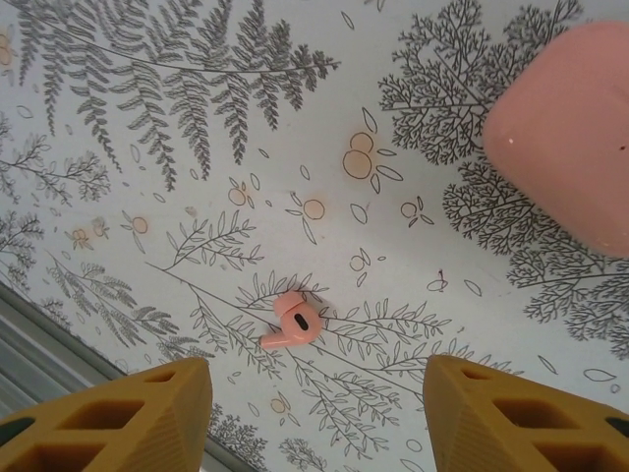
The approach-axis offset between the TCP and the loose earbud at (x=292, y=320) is 53mm.
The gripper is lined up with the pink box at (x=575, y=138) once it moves 66mm to the right and 51mm up.
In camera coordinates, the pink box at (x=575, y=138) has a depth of 98mm.
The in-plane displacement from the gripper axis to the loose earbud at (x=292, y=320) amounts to 10mm to the left and 25mm down.
